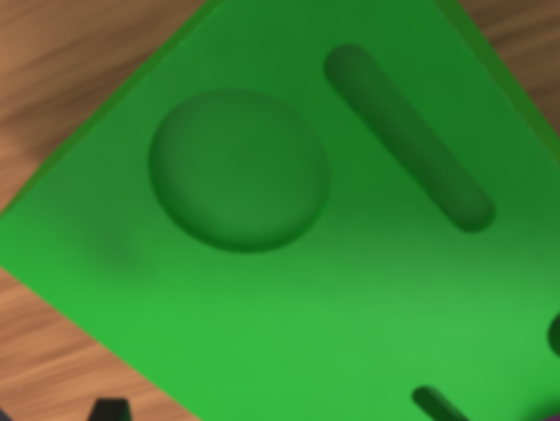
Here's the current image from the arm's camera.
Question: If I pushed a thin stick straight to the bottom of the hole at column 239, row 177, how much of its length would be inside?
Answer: 4 millimeters

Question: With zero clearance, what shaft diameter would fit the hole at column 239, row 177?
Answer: 41 millimeters

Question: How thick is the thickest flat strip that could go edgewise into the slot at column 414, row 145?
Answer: 10 millimeters

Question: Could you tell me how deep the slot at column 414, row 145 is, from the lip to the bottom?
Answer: 4 millimeters

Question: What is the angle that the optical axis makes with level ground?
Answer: 59 deg

